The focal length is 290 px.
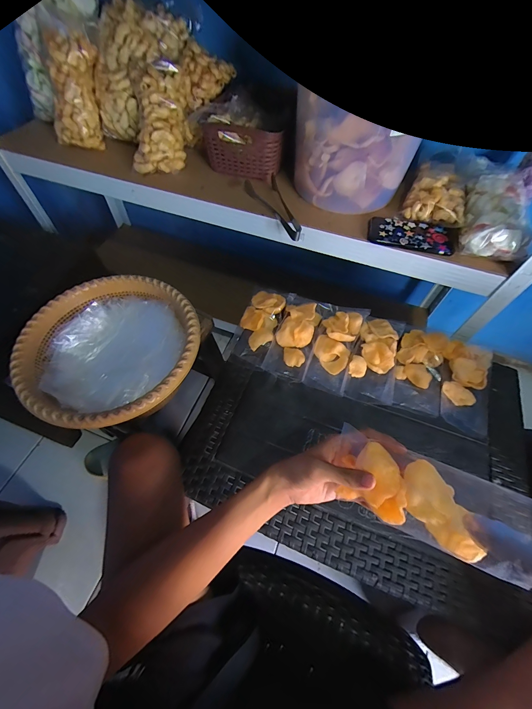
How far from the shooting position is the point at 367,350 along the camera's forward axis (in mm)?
564

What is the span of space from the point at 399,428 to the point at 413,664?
1.122 ft

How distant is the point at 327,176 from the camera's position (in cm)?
53.1

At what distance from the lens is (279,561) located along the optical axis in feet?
1.674

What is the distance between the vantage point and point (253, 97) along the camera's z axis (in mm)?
620

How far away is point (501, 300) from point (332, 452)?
0.423 meters

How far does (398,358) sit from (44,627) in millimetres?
586

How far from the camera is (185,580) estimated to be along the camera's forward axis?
1.091 feet

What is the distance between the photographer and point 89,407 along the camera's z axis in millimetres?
445

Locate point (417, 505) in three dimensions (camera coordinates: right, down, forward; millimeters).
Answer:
(155, 154, 296)

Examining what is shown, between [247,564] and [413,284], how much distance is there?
2.975 ft

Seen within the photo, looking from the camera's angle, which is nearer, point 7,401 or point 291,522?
point 291,522

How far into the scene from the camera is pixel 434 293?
0.862 m

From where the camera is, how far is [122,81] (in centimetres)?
58.5

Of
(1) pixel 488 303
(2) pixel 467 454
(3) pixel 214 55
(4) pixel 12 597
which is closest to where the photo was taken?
(4) pixel 12 597

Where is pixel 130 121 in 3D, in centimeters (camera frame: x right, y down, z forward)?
(-28.3, -48.9, 60.7)

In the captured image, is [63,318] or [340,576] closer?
[63,318]

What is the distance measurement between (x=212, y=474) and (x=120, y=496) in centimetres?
13.2

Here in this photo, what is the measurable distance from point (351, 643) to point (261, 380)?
0.440 m

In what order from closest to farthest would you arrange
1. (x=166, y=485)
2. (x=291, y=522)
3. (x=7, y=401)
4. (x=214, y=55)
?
(x=166, y=485)
(x=291, y=522)
(x=214, y=55)
(x=7, y=401)

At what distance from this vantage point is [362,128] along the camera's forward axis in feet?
1.527

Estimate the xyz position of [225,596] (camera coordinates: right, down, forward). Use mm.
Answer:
(-61, 365, 437)

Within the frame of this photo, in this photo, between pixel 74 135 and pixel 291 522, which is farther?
pixel 74 135
